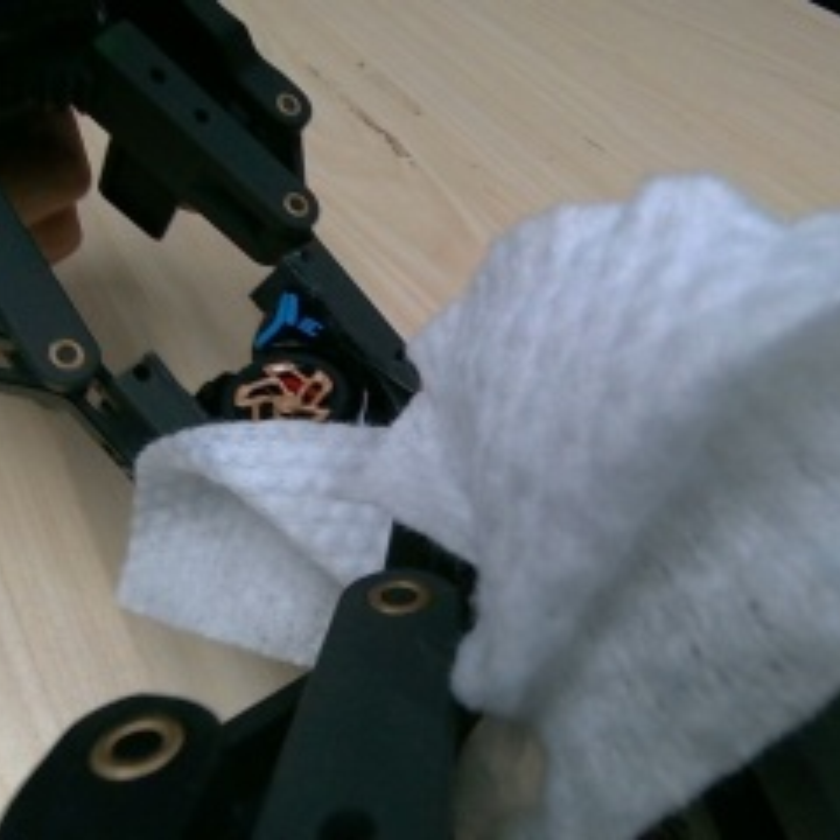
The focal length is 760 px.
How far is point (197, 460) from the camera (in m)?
0.11
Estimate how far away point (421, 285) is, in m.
0.26
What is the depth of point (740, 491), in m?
0.06
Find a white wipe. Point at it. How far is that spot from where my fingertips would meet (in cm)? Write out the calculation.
Where the fingertips would meet: at (521, 464), depth: about 11.2 cm
White wipe: at (733, 456), depth: about 6.0 cm
Ahead = object depth - fingertip depth = 6.0 - 11.2 = -5.2 cm
Right of the fingertips: about 1.3 cm
Down from the fingertips: about -0.4 cm
Distance = sqrt(ahead^2 + right^2 + down^2) = sqrt((-5.2)^2 + 1.3^2 + (-0.4)^2) = 5.4 cm
